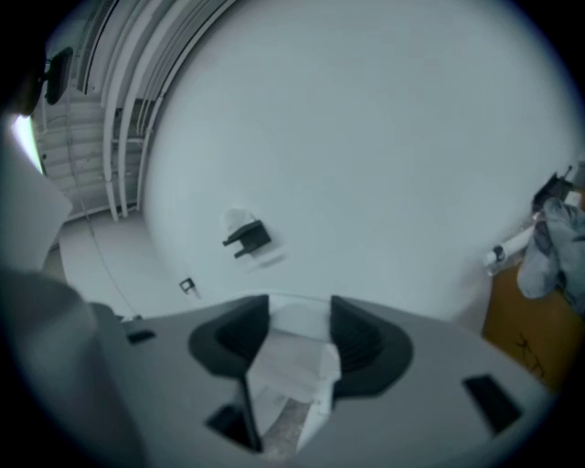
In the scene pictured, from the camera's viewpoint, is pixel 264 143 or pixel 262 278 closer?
pixel 264 143

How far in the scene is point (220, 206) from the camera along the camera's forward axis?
619 mm

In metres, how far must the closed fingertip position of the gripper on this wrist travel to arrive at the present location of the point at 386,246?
0.39

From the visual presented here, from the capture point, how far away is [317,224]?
0.44m

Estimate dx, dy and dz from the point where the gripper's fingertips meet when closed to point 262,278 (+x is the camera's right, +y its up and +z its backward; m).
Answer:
(-0.144, -0.183, -0.520)

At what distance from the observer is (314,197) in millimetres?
423

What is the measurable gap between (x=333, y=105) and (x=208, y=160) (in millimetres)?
605

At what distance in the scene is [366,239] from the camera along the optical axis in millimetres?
389

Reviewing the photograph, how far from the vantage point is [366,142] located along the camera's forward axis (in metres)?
0.32

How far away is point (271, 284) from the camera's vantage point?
2.011 ft

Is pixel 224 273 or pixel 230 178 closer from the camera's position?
pixel 230 178

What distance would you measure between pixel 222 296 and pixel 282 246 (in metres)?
0.75

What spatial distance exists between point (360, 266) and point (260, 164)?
499 millimetres

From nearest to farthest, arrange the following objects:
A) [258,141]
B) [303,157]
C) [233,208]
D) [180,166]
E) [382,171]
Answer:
[382,171]
[303,157]
[258,141]
[233,208]
[180,166]

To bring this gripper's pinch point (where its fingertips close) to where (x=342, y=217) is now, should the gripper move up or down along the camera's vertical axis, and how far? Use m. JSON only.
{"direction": "up", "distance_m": 0.090}

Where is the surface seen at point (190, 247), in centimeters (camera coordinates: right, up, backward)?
(-80.0, -14.0, -90.7)

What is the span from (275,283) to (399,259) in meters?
0.50

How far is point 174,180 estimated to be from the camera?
0.80 metres

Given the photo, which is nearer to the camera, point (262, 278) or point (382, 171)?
point (382, 171)

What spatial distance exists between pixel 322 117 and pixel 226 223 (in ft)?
1.63

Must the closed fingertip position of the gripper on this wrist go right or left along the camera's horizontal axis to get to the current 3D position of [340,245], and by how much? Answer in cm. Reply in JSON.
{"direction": "right", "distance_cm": 15.6}

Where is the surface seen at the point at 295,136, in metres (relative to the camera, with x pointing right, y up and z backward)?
(0.004, 0.296, -0.392)

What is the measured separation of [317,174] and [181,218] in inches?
40.97

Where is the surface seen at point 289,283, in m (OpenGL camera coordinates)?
(-0.022, -0.235, -0.565)

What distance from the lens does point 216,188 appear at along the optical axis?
0.60 m

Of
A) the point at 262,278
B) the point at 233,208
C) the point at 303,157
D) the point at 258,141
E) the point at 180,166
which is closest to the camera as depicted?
the point at 303,157

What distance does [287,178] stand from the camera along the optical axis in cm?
44.3
